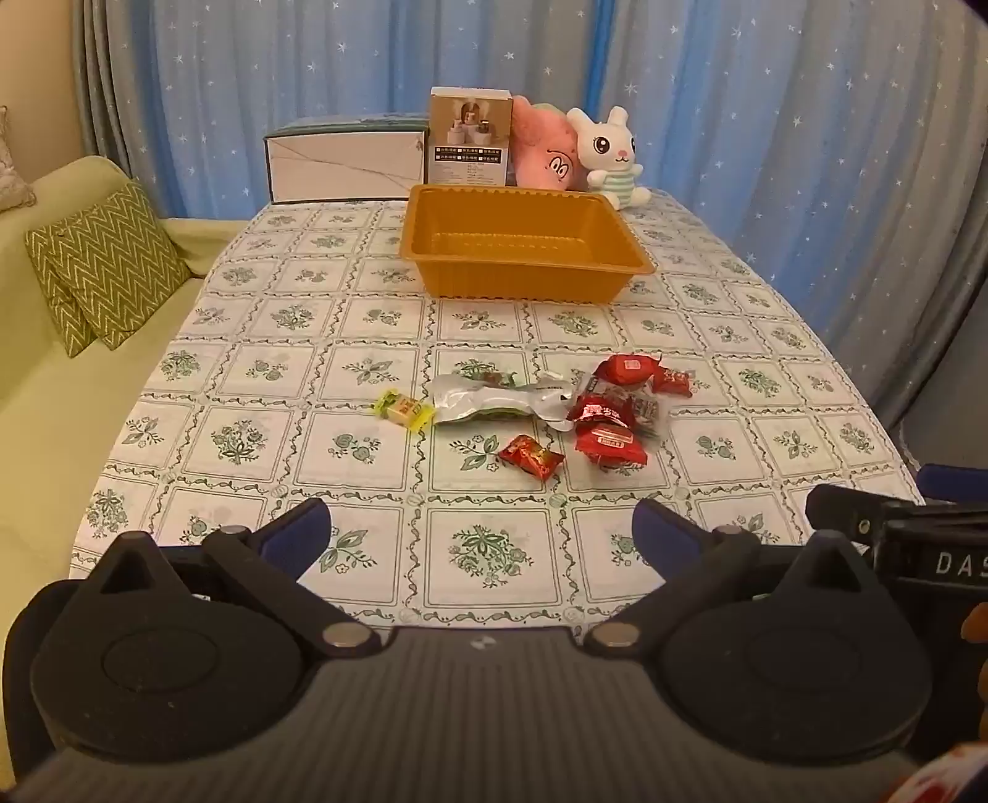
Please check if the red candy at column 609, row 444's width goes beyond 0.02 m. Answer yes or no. Yes.
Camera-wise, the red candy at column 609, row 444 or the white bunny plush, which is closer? The red candy.
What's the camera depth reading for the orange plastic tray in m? 0.606 m.
